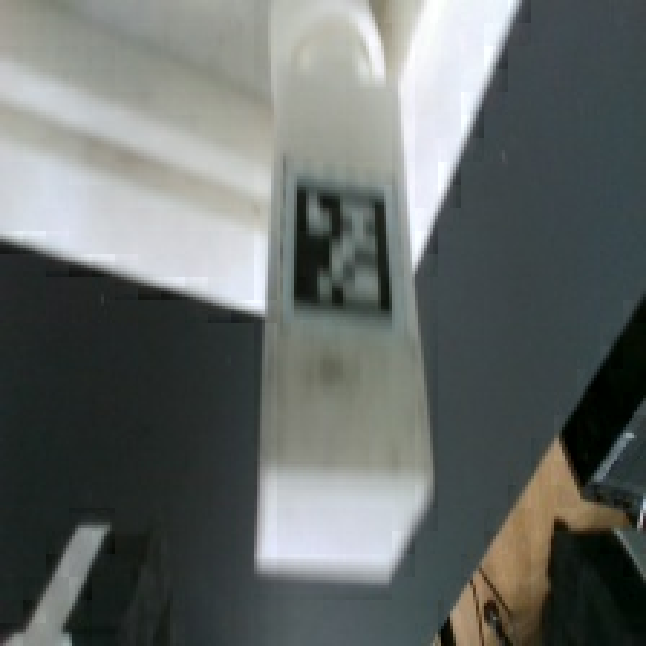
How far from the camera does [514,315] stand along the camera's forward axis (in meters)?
0.23

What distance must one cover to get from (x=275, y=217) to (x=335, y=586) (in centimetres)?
23.2

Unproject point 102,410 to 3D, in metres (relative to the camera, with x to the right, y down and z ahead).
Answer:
(-0.102, 0.024, 0.206)

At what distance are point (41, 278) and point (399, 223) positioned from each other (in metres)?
0.15

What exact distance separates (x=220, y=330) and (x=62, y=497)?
3.85 inches

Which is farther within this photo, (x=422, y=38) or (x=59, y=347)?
(x=59, y=347)

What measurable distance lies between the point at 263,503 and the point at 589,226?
194mm

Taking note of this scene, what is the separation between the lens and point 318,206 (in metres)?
0.10

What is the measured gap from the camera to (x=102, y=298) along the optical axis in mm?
184

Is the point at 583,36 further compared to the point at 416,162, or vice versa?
the point at 583,36

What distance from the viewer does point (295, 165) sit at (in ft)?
0.32

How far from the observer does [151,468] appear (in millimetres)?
226

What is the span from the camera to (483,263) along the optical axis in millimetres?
211

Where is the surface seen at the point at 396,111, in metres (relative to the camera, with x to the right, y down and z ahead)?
(0.017, -0.028, 0.110)

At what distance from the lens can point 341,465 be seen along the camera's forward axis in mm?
77

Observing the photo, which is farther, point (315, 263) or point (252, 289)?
point (252, 289)

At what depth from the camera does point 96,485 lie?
22.4 centimetres

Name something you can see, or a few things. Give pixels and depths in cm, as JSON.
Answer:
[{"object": "tagged leg", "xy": [341, 289], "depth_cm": 8.9}]
